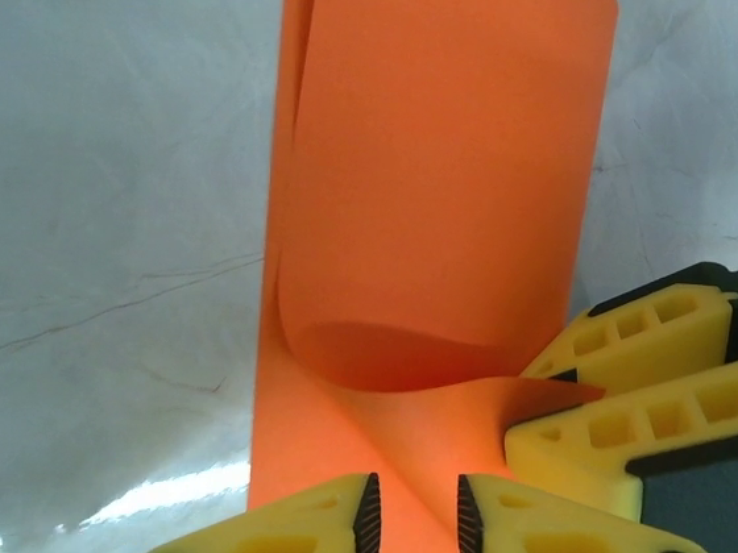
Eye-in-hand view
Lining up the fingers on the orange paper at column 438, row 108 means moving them 1 cm right and 6 cm up.
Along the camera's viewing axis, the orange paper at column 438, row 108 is 13 cm out.
